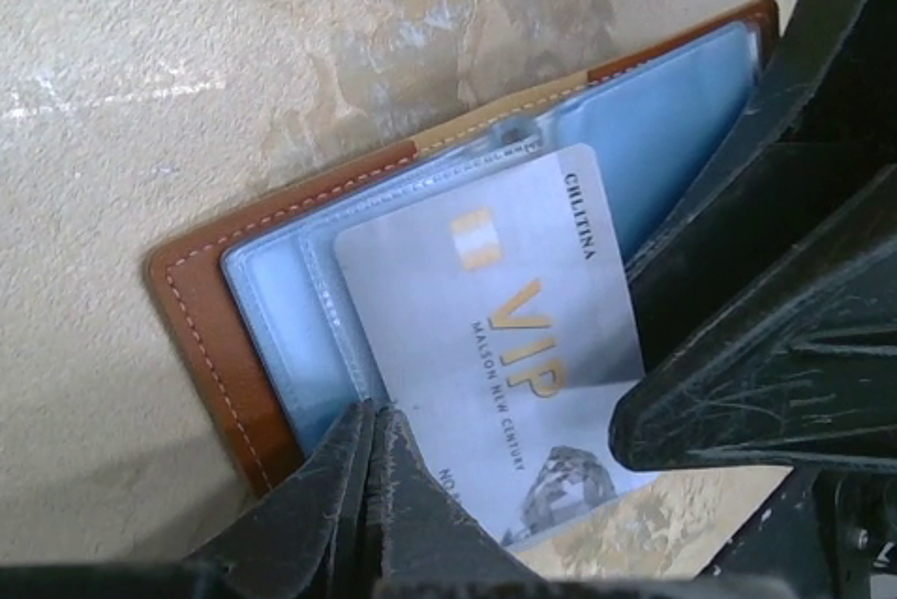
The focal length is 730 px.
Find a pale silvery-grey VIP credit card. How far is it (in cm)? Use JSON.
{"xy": [490, 297], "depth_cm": 14.6}
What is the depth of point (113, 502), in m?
0.128
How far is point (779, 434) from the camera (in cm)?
13.4
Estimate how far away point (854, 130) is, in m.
0.153
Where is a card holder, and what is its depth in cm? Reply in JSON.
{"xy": [186, 278], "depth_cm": 12.9}
